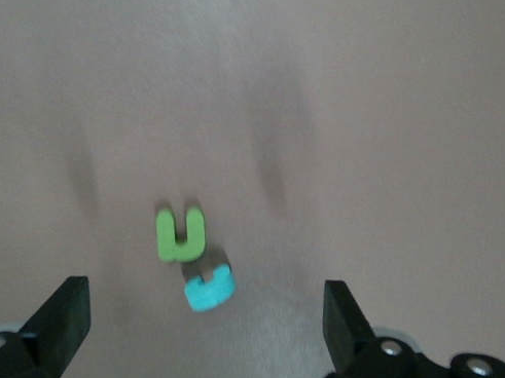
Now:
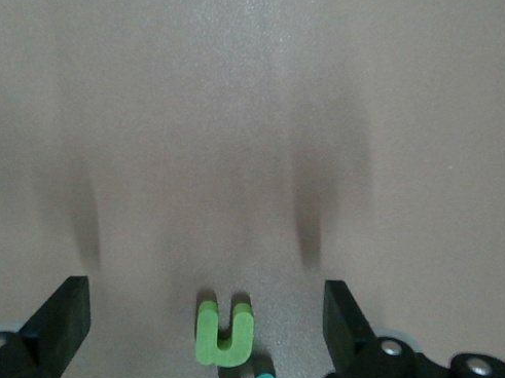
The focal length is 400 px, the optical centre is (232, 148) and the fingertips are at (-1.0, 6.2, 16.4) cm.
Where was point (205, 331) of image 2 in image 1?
[164, 232]
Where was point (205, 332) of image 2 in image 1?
[164, 233]
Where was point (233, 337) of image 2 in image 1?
[189, 235]
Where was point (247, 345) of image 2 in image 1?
[201, 240]
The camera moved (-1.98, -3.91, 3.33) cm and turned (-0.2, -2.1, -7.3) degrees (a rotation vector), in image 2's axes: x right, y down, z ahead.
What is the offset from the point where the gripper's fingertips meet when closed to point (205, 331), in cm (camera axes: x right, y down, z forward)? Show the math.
In image 1: (164, 232)
Lens distortion: small
With the camera's turn undone = (164, 232) rotated by (0.2, 2.1, 7.3) degrees = (169, 222)
Shift in y = 222 - 331 = -109 px
Pixels from centre = 222 - 148 = 74 px
Depth = (focal length * move down - pixels from centre * move ahead) / shift = (400 * (-3.91) - 74 * 3.33) / (-109) = (-1564 - 246.42) / (-109) = -1810.42 / (-109) = 16.6 cm
Right of the camera = (x - centre x) * depth / focal length = (205 - 232) * 16.6 / 400 = -1.1 cm
Down from the camera = (y - centre y) * depth / focal length = (331 - 148) * 16.6 / 400 = 7.6 cm
From the fingertips = (right, down, depth) - fingertips = (-1.1, 7.6, 16.6) - (-1.0, 6.2, 16.4) = (-0.1, 1.4, 0.2) cm
If I closed now, would that point be between the fingertips? maybe
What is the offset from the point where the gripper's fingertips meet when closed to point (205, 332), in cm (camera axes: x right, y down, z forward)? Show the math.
In image 1: (164, 233)
Lens distortion: small
With the camera's turn undone = (164, 233) rotated by (0.2, 2.1, 7.3) degrees = (169, 223)
Shift in y = 223 - 332 = -109 px
Pixels from centre = 223 - 148 = 75 px
Depth = (focal length * move down - pixels from centre * move ahead) / shift = (400 * (-3.91) - 75 * 3.33) / (-109) = (-1564 - 249.75) / (-109) = -1813.75 / (-109) = 16.6 cm
Right of the camera = (x - centre x) * depth / focal length = (205 - 232) * 16.6 / 400 = -1.1 cm
Down from the camera = (y - centre y) * depth / focal length = (332 - 148) * 16.6 / 400 = 7.6 cm
From the fingertips = (right, down, depth) - fingertips = (-1.1, 7.6, 16.6) - (-1.0, 6.2, 16.4) = (-0.1, 1.4, 0.2) cm
If I closed now, would that point be between the fingertips? maybe
